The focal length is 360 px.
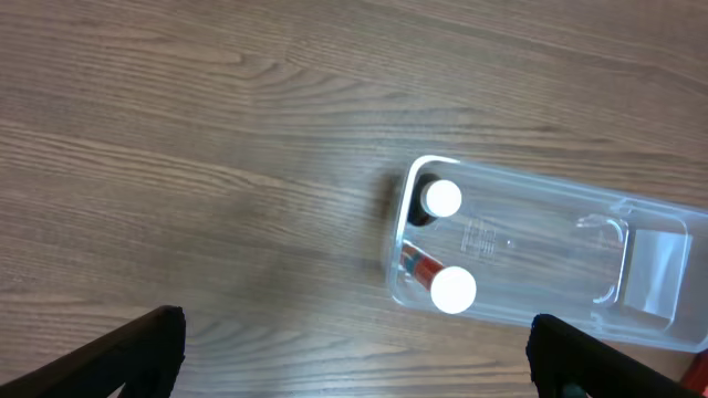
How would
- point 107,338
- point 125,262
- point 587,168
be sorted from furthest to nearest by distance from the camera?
point 587,168, point 125,262, point 107,338

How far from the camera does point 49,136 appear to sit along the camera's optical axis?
0.365 meters

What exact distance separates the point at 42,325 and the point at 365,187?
0.361 m

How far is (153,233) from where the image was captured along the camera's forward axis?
1.231ft

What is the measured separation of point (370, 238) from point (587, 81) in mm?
327

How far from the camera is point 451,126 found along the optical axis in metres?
0.413

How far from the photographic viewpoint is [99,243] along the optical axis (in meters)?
0.369

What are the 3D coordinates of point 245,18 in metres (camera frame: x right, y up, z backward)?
(-0.121, 0.198, -0.388)

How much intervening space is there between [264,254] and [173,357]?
11.91 inches

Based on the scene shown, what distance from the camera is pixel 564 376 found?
0.080 m

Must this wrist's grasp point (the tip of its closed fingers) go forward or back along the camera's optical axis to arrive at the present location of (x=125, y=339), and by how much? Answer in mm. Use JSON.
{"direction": "back", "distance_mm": 23}

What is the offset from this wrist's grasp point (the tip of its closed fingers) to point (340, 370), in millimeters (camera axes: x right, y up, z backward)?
(-17, -155, -300)

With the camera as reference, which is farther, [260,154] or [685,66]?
[685,66]

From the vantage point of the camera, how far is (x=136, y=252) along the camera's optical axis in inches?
14.69

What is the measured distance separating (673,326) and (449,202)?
0.385 metres

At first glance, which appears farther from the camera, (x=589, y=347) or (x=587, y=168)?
(x=587, y=168)

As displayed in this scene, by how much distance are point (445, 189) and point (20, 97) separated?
0.431 meters

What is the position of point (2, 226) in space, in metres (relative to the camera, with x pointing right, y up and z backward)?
(-0.357, -0.026, -0.359)

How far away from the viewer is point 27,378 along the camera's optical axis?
5.8 cm

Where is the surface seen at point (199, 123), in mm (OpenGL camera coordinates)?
(-167, 82, -382)

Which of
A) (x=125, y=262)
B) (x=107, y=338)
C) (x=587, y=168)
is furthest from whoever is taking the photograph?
(x=587, y=168)

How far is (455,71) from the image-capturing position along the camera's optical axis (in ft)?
1.357

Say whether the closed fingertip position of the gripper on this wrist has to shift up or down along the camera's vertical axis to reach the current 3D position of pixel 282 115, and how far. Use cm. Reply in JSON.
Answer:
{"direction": "up", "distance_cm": 12.6}

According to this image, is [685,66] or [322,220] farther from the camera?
[685,66]

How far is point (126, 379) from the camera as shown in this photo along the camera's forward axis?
0.240 feet

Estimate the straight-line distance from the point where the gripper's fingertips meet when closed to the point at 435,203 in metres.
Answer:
0.207

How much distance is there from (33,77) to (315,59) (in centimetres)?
28.9
